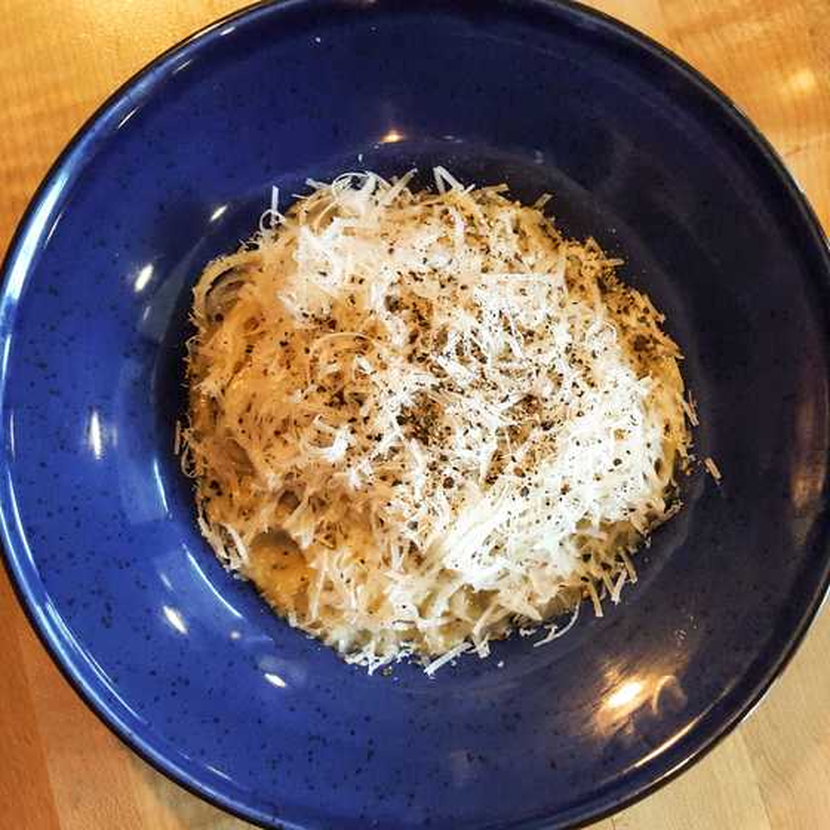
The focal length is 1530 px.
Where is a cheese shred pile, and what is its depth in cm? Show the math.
Pixel: (429, 417)
Edge pixels: (193, 319), (669, 510)
Size in pixels = √((669 − 193)² + (510 − 319)²) = 513 px
True size ≈ 14.0 cm
Distance from the camera = focal length × true size ÷ size in pixels = 1530 × 14.0 ÷ 513 = 41.8 cm
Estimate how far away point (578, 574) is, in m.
0.428
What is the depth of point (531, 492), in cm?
41.3
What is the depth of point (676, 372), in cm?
42.9
